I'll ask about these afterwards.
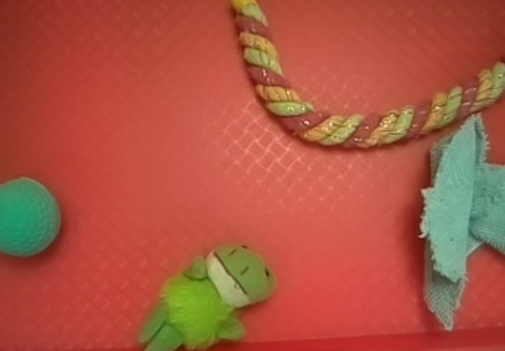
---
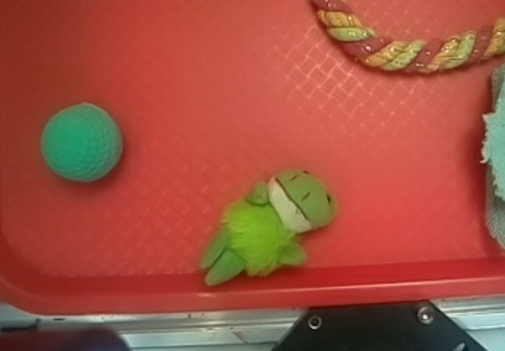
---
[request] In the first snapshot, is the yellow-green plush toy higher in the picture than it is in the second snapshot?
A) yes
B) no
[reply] B
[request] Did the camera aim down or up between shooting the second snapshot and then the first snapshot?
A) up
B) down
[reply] A
